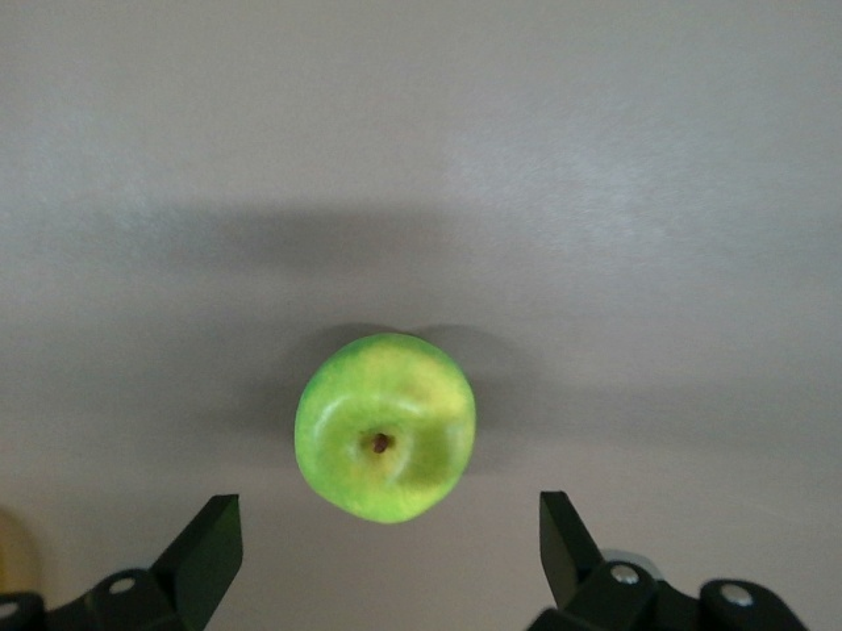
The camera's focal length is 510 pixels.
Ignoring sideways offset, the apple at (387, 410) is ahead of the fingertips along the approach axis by 0.04 meters.
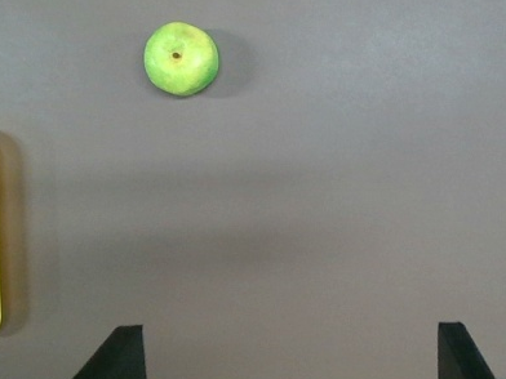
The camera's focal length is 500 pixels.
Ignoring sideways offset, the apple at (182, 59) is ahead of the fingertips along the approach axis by 0.39 meters.
